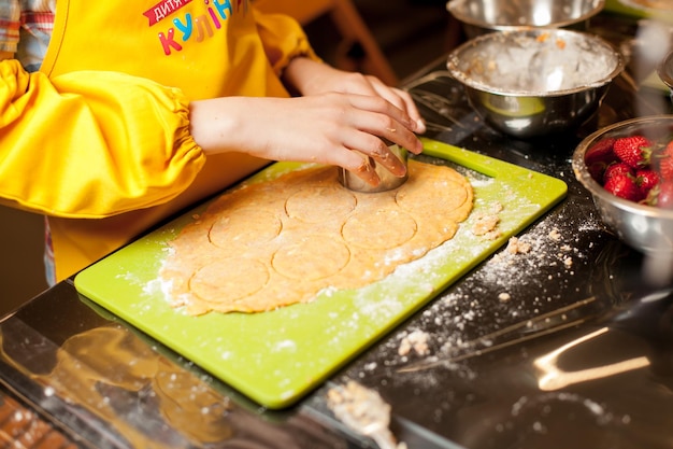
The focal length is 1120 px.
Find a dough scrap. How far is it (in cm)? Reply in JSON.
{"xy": [310, 237], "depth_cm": 96.4}
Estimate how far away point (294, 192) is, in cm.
103.4
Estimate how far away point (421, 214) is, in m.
0.982
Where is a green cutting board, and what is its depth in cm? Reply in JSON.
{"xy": [324, 320], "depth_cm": 87.0}
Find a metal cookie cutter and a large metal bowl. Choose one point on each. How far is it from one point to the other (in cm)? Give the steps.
Metal cookie cutter: pixel (380, 170), depth ~ 100.7 cm
Large metal bowl: pixel (535, 79), depth ~ 116.6 cm
Gap across the image ~ 19.8 cm
Depth gap = 116.6 - 100.7 = 15.9 cm
Total distance = sqrt(gap across the image**2 + depth gap**2) = sqrt(19.8**2 + 15.9**2) = 25.4 cm
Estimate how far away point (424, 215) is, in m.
0.981
